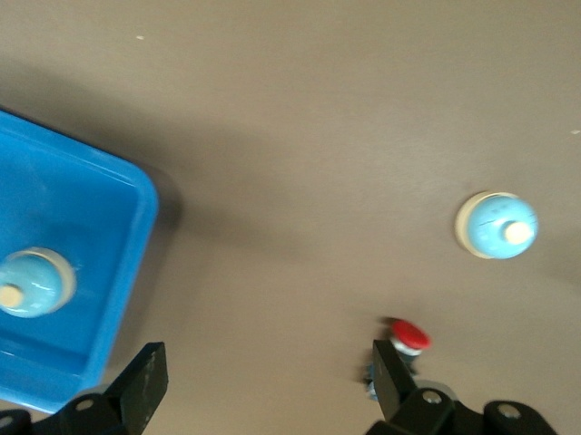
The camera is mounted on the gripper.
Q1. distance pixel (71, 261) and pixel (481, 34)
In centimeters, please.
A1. 43.6

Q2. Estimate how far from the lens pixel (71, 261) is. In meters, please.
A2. 0.340

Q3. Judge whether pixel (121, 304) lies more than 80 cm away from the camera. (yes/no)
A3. no

